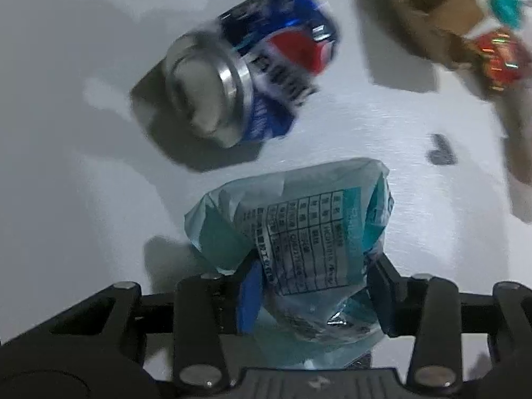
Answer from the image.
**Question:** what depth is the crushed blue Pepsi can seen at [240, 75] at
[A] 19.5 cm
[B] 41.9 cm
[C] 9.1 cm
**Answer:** [A] 19.5 cm

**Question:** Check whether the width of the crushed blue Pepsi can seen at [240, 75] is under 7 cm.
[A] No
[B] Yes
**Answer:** [A] No

